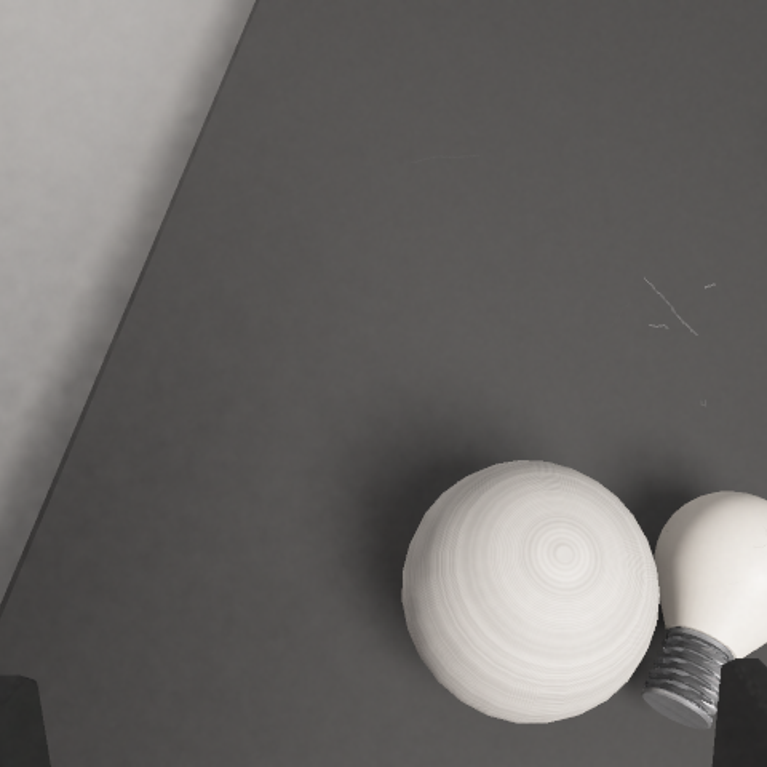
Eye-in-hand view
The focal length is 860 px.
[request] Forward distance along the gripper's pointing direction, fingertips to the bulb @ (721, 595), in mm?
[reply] 109 mm along the approach axis.
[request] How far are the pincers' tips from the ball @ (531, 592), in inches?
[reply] 3.7 in from the fingertips.
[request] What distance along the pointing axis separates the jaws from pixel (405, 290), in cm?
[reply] Estimated 19.0 cm.
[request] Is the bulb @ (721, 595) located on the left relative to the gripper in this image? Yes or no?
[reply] No.
